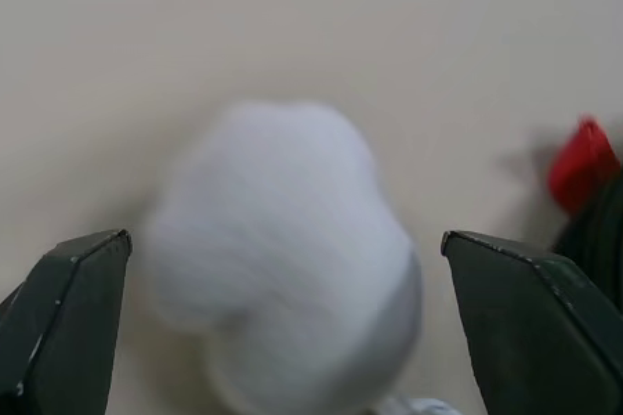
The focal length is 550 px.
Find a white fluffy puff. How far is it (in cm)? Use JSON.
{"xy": [279, 255], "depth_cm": 9.1}
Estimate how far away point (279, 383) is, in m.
0.093
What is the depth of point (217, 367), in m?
0.099
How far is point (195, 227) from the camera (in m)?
0.091
